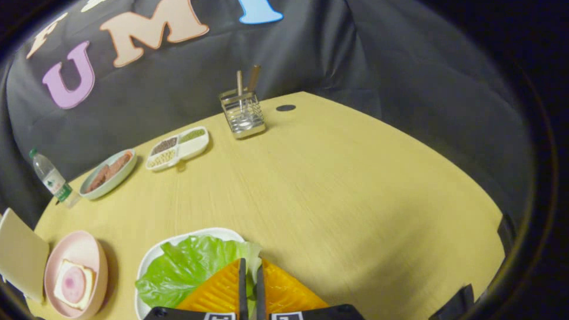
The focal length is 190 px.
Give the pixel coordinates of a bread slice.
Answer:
[62,292]

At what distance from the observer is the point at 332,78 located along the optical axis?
2.462ft

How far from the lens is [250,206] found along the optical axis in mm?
226

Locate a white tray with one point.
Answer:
(147, 259)

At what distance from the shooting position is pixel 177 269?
0.409 feet

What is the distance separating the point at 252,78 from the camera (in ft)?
1.110

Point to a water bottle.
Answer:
(51, 178)

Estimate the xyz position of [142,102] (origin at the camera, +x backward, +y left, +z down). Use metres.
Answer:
(-0.555, 0.514, -0.274)

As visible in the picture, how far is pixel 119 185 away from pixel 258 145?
13.81 inches

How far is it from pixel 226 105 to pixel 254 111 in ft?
0.221

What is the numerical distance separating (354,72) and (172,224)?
907mm

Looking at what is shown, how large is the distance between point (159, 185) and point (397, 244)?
0.383 m

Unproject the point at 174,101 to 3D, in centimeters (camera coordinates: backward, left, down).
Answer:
(-60.9, 39.4, -27.0)

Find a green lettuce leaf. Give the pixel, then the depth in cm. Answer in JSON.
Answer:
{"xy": [184, 269], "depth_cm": 12.7}

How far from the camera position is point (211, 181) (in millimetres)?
291

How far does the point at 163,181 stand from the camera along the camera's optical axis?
314 millimetres

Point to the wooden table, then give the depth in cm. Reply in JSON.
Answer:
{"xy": [343, 201], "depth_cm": 21.0}

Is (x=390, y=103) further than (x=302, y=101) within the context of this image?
Yes

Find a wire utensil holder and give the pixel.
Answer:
(242, 112)

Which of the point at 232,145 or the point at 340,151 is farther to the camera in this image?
the point at 232,145

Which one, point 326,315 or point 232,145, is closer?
point 326,315

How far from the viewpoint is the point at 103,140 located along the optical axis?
1.747 ft

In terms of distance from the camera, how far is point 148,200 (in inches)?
10.60
